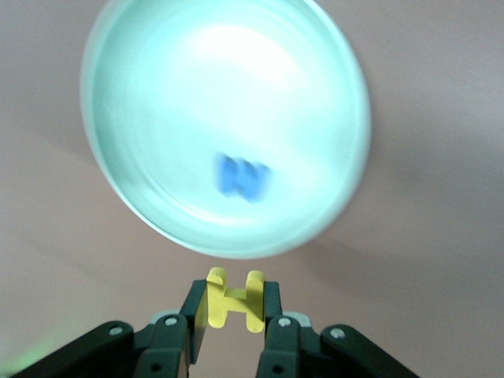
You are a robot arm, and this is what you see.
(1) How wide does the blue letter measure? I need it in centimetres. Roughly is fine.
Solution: 3 centimeters
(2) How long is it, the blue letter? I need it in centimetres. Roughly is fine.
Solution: 4 centimeters
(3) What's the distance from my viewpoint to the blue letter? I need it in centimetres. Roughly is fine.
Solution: 24 centimeters
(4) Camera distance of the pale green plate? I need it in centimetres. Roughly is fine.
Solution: 26 centimeters
